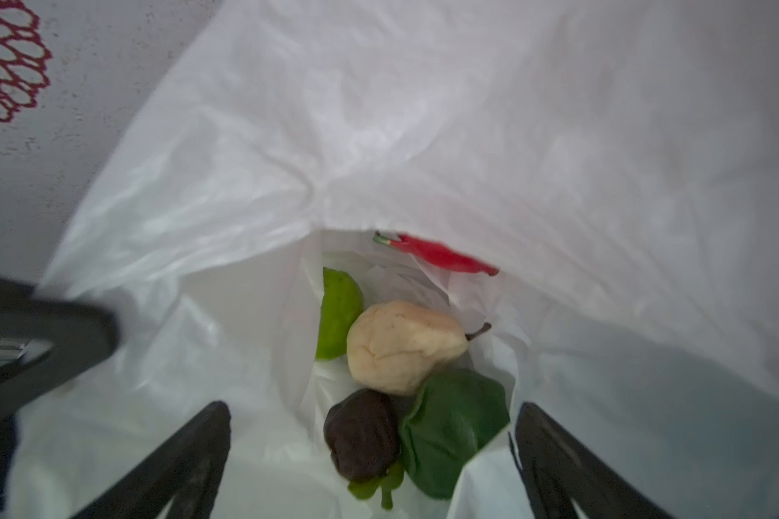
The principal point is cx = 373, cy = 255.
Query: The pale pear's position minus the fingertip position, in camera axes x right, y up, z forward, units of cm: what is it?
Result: (2.2, -0.9, 10.7)
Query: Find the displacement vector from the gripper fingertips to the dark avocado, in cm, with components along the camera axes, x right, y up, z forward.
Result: (-0.7, -6.6, 10.4)
